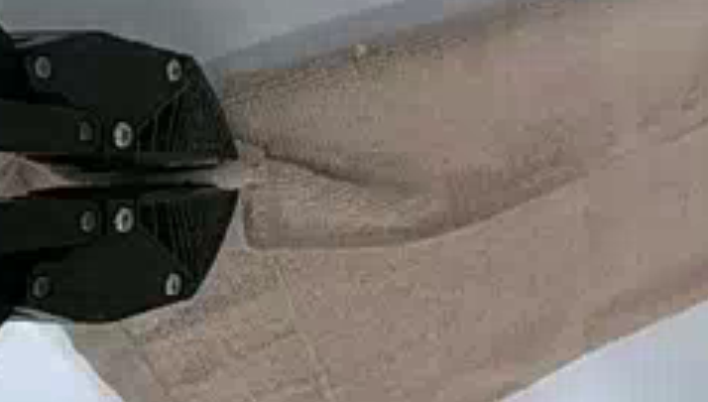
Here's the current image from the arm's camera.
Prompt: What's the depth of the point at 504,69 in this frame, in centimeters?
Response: 27.3

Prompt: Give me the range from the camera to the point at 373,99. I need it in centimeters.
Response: 26.1

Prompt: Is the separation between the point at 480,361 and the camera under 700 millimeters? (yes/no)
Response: Yes

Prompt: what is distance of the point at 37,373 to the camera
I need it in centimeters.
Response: 26.2

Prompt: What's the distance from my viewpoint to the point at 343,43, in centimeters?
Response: 26.7

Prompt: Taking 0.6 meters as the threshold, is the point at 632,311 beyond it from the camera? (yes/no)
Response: No

